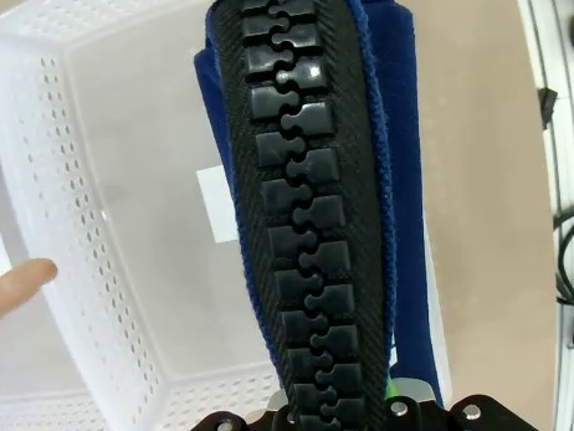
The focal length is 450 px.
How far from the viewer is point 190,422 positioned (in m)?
0.280

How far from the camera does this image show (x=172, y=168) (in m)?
0.291

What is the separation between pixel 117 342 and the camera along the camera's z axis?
282 mm

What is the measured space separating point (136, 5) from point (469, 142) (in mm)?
233

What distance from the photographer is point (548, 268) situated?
0.302 m

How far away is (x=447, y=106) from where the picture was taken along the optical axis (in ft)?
0.912

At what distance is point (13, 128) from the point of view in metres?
0.223

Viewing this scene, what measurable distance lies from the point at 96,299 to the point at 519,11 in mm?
344

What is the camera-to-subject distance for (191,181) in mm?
293

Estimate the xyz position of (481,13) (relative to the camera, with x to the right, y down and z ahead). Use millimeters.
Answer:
(127, -137, 262)

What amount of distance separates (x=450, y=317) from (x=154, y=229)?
8.75 inches

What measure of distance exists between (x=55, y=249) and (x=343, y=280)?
22.7 centimetres

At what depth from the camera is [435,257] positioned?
11.92 inches

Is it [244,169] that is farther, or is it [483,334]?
[483,334]

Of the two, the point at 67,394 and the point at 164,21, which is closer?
the point at 164,21

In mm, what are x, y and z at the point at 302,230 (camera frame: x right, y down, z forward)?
(2, 2, 69)

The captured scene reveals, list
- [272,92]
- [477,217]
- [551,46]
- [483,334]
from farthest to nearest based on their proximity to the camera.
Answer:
[551,46]
[483,334]
[477,217]
[272,92]

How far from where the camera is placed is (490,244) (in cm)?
29.9

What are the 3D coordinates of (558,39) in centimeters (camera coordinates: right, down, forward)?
(27.7, -18.7, 38.2)

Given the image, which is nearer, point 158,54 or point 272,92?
point 272,92

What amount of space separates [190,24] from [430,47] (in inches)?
6.10

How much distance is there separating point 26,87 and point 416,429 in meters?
0.270

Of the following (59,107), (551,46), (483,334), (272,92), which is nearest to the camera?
(272,92)
